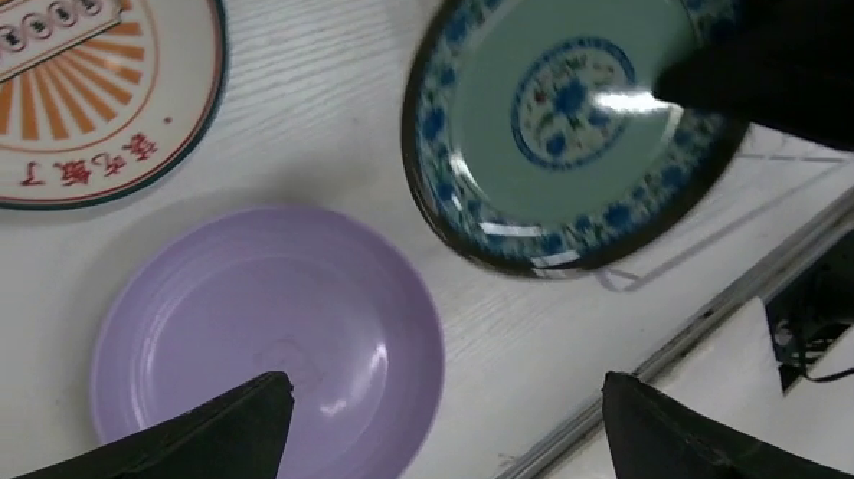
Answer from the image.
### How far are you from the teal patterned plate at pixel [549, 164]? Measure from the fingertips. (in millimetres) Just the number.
130

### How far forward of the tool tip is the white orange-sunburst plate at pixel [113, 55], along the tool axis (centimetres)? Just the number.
19.6

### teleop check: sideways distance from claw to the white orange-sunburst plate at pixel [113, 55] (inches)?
left: 6.6

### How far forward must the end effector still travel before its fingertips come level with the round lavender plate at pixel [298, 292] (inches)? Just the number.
5.8

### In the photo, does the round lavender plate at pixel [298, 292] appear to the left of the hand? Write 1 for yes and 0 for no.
1

